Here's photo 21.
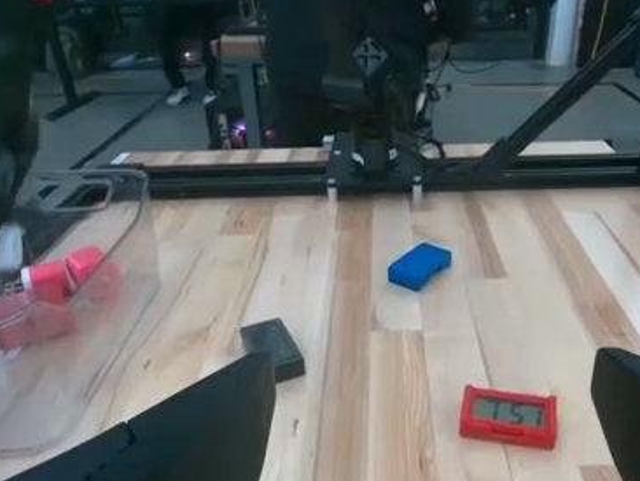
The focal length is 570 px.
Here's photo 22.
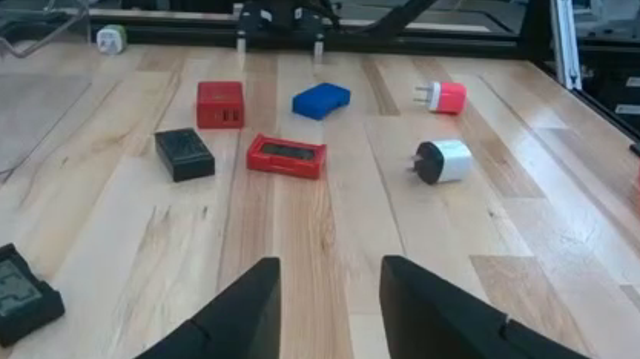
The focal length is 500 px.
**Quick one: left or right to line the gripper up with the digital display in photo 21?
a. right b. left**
a

